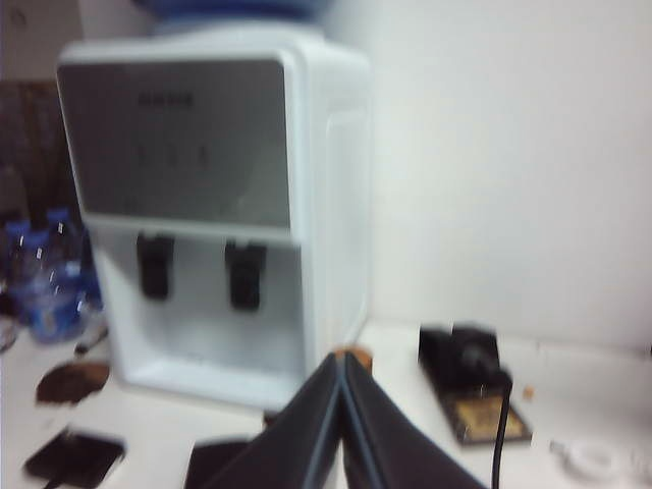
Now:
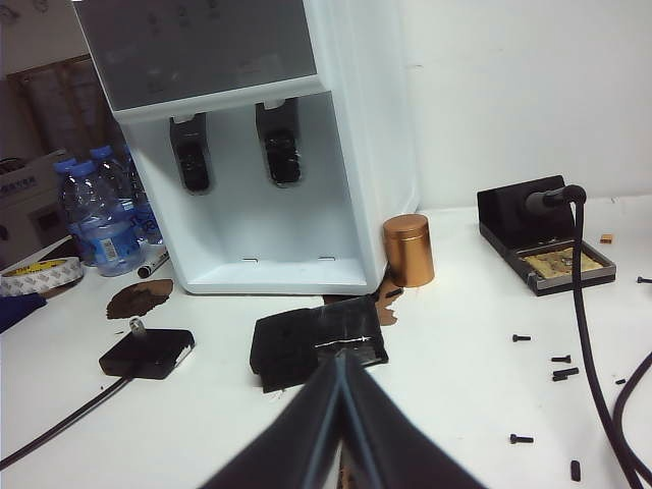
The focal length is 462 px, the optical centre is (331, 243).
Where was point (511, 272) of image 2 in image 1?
[442, 416]
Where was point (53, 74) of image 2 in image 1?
[17, 92]
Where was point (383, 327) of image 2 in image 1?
hidden
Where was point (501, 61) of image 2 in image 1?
[455, 208]
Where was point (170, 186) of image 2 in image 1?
[127, 285]
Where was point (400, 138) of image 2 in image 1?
[357, 263]
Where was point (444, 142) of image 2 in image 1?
[396, 265]
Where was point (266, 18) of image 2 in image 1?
[250, 174]
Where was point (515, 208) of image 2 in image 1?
[452, 357]
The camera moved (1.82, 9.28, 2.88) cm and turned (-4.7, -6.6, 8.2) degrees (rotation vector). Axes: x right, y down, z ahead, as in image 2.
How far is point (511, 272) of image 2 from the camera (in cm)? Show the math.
Same point in image 1: (442, 416)
Lens distortion: small
Corrected for the turn = (442, 416) rotated by (4.7, 6.6, -8.2) degrees = (518, 358)
Shift in y = 358 - 272 = 86 px
Pixels from centre = 358 - 243 = 115 px
Depth = (focal length · move down - pixels from centre · move ahead) / shift = (462 · 9.28 - 115 · 2.88) / 86 = (4287.36 - 331.2) / 86 = 3956.16 / 86 = 46.0 cm
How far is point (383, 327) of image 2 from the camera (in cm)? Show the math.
Same point in image 1: hidden, so can't triangulate
Depth ≈ 41.1 cm
